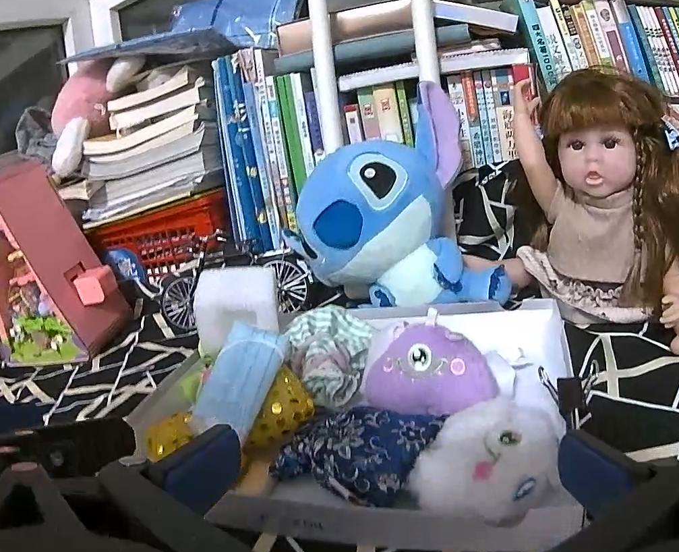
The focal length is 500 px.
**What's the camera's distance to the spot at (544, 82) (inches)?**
Approx. 17.7in.

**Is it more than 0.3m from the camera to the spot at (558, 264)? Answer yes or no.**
Yes.

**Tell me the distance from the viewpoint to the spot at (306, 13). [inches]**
Approx. 26.2in.

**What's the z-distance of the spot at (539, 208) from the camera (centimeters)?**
Approx. 43.9cm.

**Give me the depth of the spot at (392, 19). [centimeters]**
Approx. 48.3cm.

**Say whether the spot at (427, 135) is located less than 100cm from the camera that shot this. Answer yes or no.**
Yes.

